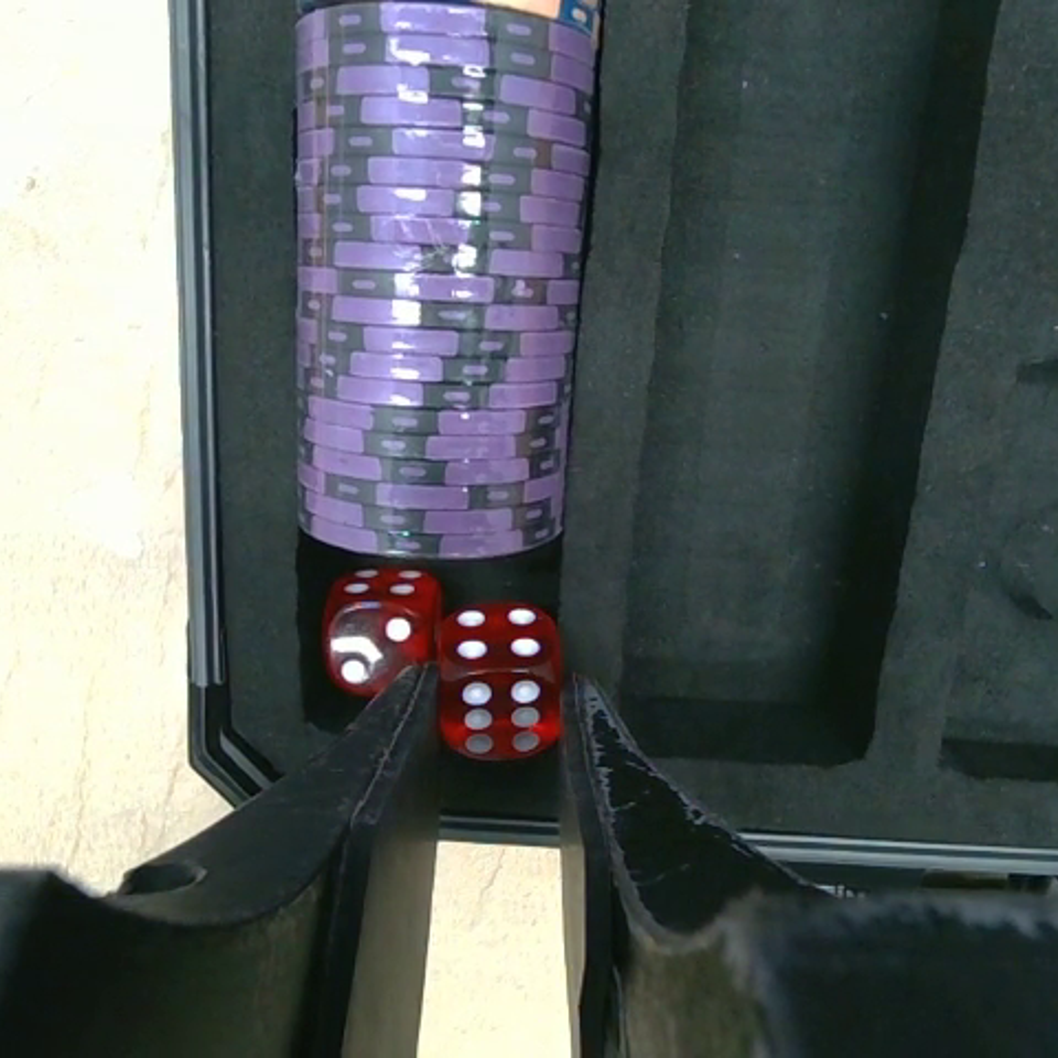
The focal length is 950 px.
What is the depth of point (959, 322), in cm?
13.5
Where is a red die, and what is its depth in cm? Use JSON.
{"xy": [501, 660], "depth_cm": 14.1}
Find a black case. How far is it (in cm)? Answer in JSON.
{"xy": [1001, 578], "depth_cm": 16.2}
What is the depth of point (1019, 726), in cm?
16.5
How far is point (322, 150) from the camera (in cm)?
11.9
